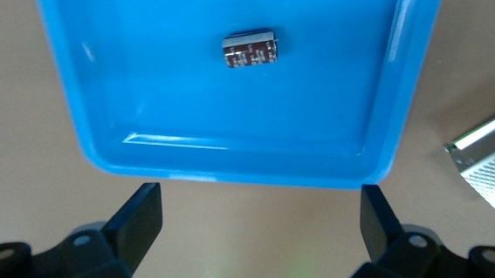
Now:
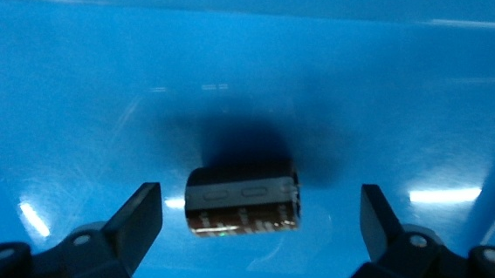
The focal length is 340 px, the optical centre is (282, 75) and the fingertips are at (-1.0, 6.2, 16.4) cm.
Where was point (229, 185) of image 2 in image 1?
[244, 36]
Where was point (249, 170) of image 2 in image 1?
[253, 32]
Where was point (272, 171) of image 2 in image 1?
[264, 31]
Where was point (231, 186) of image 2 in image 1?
[245, 36]
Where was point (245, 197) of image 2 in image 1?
[251, 39]
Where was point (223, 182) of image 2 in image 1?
[242, 35]
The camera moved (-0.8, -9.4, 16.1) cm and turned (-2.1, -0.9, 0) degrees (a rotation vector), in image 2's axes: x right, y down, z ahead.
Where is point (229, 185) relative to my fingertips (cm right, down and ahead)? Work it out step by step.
Match in image 1: (244, 36)
Lens distortion: small
Corrected for the turn = (244, 36) rotated by (2.1, 0.9, 0) degrees = (249, 23)
Disparity in y = 23 - 185 = -162 px
Pixels from centre = 23 - 75 = -52 px
Depth = (focal length * move down - pixels from centre * move ahead) / disparity = (340 * (-9.4) - (-52) * 16.1) / (-162) = (-3196 - (-837.2)) / (-162) = -2358.8 / (-162) = 14.6 cm
Right of the camera = (x - centre x) * depth / focal length = (229 - 282) * 14.6 / 340 = -2.3 cm
Down from the camera = (y - centre y) * depth / focal length = (185 - 75) * 14.6 / 340 = 4.7 cm
From the fingertips = (right, down, depth) - fingertips = (-2.3, 4.7, 14.6) - (-1.0, 6.2, 16.4) = (-1.3, -1.5, -1.8) cm
Between the fingers? maybe
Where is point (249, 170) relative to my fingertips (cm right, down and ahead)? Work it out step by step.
Match in image 1: (253, 32)
Lens distortion: small
Corrected for the turn = (253, 32) rotated by (2.1, 0.9, 0) degrees = (258, 19)
Disparity in y = 19 - 170 = -151 px
Pixels from centre = 19 - 75 = -56 px
Depth = (focal length * move down - pixels from centre * move ahead) / disparity = (340 * (-9.4) - (-56) * 16.1) / (-151) = (-3196 - (-901.6)) / (-151) = -2294.4 / (-151) = 15.2 cm
Right of the camera = (x - centre x) * depth / focal length = (249 - 282) * 15.2 / 340 = -1.5 cm
Down from the camera = (y - centre y) * depth / focal length = (170 - 75) * 15.2 / 340 = 4.2 cm
From the fingertips = (right, down, depth) - fingertips = (-1.5, 4.2, 15.2) - (-1.0, 6.2, 16.4) = (-0.5, -2.0, -1.2) cm
Between the fingers? no
